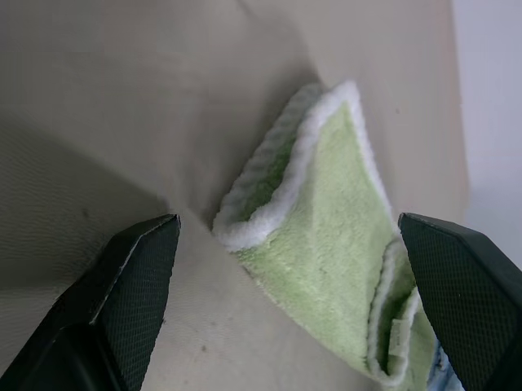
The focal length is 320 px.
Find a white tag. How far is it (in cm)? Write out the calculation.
Pixel: (400, 334)
Opposite edges: (397, 355), (401, 320)
Apparent span = sqrt((401 - 397)**2 + (355 - 320)**2) = 35 px
True span ~ 2.1 cm
Depth = focal length * true span / apparent span = 320 * 2.1 / 35 = 19.2 cm
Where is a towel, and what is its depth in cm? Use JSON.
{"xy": [305, 217], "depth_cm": 12.2}
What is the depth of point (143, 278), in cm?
7.2
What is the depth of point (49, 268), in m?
0.075
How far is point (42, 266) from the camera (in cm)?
7.4
